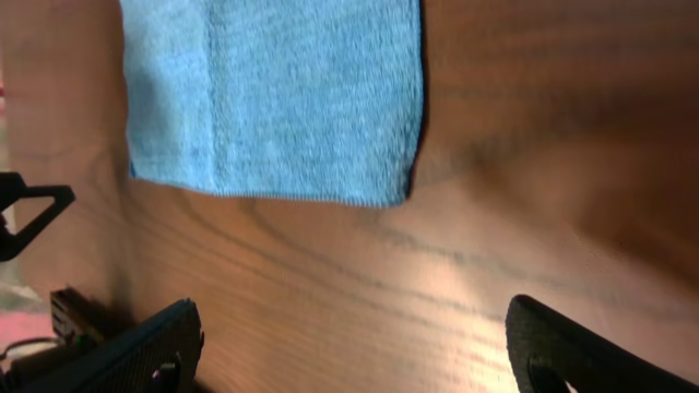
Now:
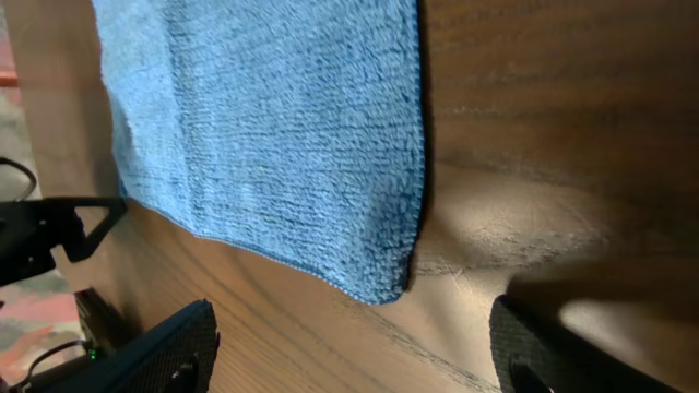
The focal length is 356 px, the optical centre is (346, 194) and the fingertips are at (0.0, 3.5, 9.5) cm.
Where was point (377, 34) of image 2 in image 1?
[391, 11]
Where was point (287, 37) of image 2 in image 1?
[318, 19]
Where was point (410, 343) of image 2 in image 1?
[409, 243]
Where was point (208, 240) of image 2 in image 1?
[226, 198]
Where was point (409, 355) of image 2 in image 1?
[409, 253]
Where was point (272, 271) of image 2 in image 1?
[288, 213]
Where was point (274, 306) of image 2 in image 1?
[288, 245]
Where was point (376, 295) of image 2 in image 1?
[386, 197]
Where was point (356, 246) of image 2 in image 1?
[370, 164]
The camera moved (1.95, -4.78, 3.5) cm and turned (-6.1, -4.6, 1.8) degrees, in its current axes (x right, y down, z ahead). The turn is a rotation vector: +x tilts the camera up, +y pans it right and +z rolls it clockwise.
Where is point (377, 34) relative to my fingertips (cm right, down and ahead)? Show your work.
In image 1: (391, 11)
Lens distortion: small
Without the rotation = (391, 11) rotated by (6.1, 4.6, -1.8) degrees = (417, -45)
Parallax in y = -45 - 34 = -79 px
Pixels from centre = -45 - 194 = -239 px
Depth = (focal length × move down - pixels from centre × move ahead) / parallax = (356 × (-4.78) - (-239) × 3.5) / (-79) = (-1701.68 - (-836.5)) / (-79) = -865.18 / (-79) = 11.0 cm
Right of the camera = (x - centre x) × depth / focal length = (377 - 346) × 11.0 / 356 = 1.0 cm
Down from the camera = (y - centre y) × depth / focal length = (34 - 194) × 11.0 / 356 = -4.9 cm
From the fingertips = (right, down, depth) - fingertips = (1.0, -4.9, 11.0) - (0.0, 3.5, 9.5) = (1.0, -8.4, 1.5) cm
Is that point where the fingertips would close? no
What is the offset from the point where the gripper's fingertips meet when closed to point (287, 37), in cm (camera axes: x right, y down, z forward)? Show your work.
In image 1: (318, 19)
Lens distortion: small
Without the rotation = (318, 19) rotated by (6.1, 4.6, -1.8) degrees = (339, -29)
Parallax in y = -29 - 37 = -66 px
Pixels from centre = -29 - 194 = -223 px
Depth = (focal length × move down - pixels from centre × move ahead) / parallax = (356 × (-4.78) - (-223) × 3.5) / (-66) = (-1701.68 - (-780.5)) / (-66) = -921.18 / (-66) = 14.0 cm
Right of the camera = (x - centre x) × depth / focal length = (287 - 346) × 14.0 / 356 = -2.3 cm
Down from the camera = (y - centre y) × depth / focal length = (37 - 194) × 14.0 / 356 = -6.2 cm
From the fingertips = (right, down, depth) - fingertips = (-2.3, -6.2, 14.0) - (0.0, 3.5, 9.5) = (-2.3, -9.7, 4.5) cm
Is that point where the fingertips would close? no
